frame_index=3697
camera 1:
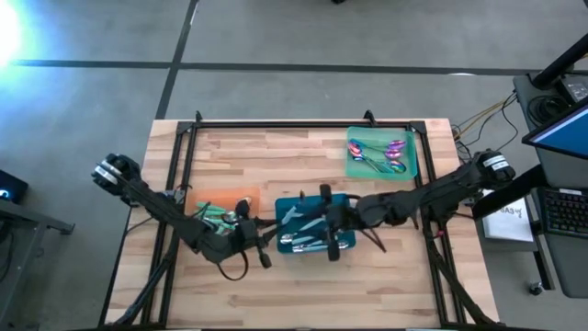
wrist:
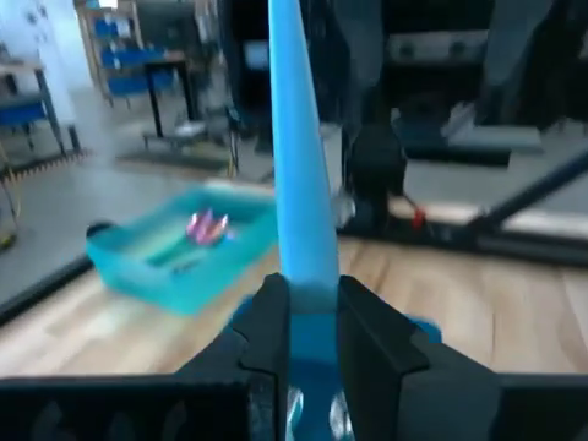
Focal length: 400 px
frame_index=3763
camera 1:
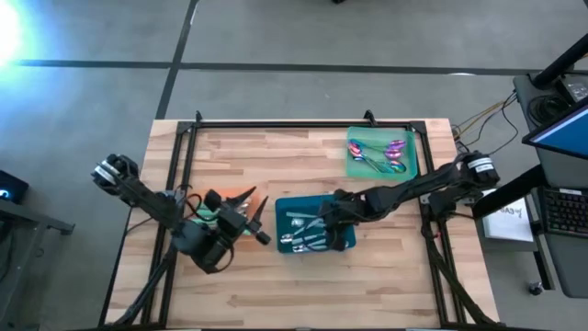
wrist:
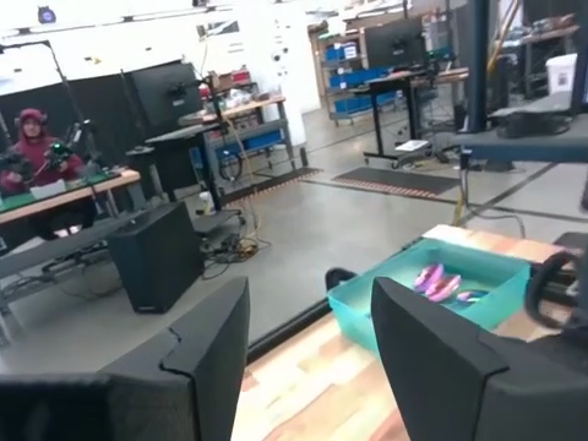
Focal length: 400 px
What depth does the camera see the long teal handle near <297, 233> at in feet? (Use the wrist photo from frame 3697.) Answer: 0.3 feet
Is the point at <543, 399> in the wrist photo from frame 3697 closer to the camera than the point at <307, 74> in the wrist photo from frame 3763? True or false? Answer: True
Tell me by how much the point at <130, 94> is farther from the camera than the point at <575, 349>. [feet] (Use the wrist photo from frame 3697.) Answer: 15.7 feet
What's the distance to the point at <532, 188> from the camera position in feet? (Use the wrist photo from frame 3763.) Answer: 10.4 feet
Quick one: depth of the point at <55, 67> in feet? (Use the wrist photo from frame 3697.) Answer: 16.0 feet
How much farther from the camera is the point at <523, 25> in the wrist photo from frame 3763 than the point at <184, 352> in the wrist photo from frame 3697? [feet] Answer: 14.3 feet
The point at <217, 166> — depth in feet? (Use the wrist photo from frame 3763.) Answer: 13.1 feet
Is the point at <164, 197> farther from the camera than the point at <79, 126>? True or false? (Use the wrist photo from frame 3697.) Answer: False
